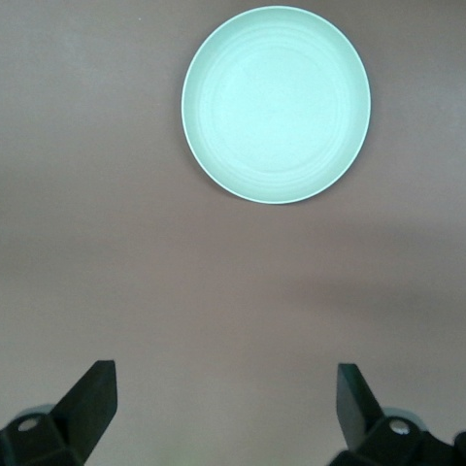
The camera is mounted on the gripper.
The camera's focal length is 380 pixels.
The z-distance from the camera to the plate at (277, 96) is 464 millimeters.
The side of the gripper that the plate at (277, 96) is on is the right.
In the tool frame, the up-or-down offset from the tool line to the plate at (277, 96) is 194 millimeters up.
